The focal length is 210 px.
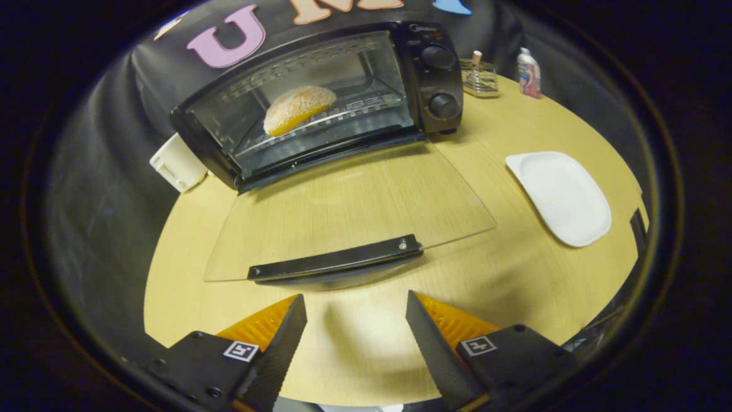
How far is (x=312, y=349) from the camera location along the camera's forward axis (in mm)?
139

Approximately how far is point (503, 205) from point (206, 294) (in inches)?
15.49

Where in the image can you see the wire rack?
(353, 113)

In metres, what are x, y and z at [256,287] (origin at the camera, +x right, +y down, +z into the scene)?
(-0.123, 0.102, 0.191)

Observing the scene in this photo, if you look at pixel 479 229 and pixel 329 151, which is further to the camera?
pixel 329 151

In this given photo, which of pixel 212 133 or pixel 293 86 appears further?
pixel 293 86

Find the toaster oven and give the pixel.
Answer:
(321, 103)

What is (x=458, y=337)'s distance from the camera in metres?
0.074

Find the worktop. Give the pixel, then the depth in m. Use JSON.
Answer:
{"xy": [518, 280], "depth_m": 0.136}

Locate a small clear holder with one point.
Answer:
(479, 78)

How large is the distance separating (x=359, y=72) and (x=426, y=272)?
425 mm

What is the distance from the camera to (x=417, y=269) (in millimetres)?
170

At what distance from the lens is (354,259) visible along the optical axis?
14.0 cm

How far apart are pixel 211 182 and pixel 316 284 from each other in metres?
0.424

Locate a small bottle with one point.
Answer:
(527, 72)

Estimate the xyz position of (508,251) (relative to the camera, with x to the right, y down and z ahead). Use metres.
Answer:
(0.134, 0.045, 0.156)

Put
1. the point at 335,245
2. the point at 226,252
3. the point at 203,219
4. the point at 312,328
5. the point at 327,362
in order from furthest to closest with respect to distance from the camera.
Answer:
the point at 203,219 > the point at 226,252 > the point at 335,245 > the point at 312,328 > the point at 327,362

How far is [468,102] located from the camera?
34.5 centimetres

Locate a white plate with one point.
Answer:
[561,198]

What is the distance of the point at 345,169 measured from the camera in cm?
27.3

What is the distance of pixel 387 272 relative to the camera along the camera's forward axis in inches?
6.02

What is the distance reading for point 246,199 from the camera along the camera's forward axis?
0.954ft

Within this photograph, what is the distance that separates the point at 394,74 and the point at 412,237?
217 mm
